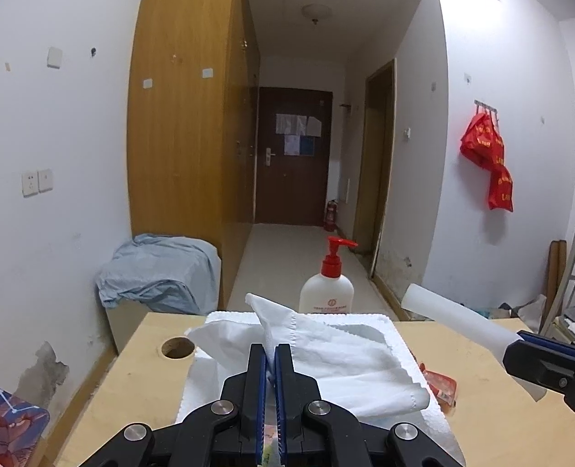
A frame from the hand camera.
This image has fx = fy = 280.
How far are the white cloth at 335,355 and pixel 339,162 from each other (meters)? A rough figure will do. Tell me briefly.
4.1 metres
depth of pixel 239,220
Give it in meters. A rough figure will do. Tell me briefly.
Maybe 2.5 metres.
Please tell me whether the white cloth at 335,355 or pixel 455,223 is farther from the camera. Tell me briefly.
pixel 455,223
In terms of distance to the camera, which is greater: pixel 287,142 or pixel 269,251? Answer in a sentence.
Pixel 287,142 is deeper.
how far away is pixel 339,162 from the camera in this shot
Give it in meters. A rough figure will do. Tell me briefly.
4.0 metres.
